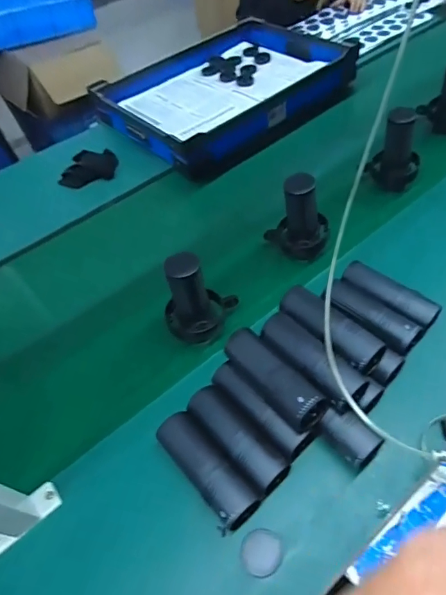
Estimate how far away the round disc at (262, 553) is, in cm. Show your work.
Edges: (262, 528), (262, 578)
Real size ≈ 6.2 cm
Size in the image = 578 - 528 = 50 px
Focal length ≈ 410 px
Distance from the camera = focal length × real size / size in the image = 410 × 6.2 / 50 = 50.8 cm
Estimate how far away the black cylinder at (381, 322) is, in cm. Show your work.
Edges: (332, 291), (416, 343)
Real size ≈ 15.9 cm
Size in the image = √((416 - 332)² + (343 - 291)²) = 99 px
Distance from the camera = focal length × real size / size in the image = 410 × 15.9 / 99 = 65.8 cm
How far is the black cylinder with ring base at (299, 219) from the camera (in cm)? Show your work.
Edges: (315, 179), (286, 255)
Real size ≈ 14.8 cm
Size in the image = √((315 - 286)² + (255 - 179)²) = 81 px
Distance from the camera = focal length × real size / size in the image = 410 × 14.8 / 81 = 74.9 cm
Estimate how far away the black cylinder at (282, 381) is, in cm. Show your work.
Edges: (232, 335), (317, 421)
Real size ≈ 16.6 cm
Size in the image = √((317 - 232)² + (421 - 335)²) = 121 px
Distance from the camera = focal length × real size / size in the image = 410 × 16.6 / 121 = 56.2 cm
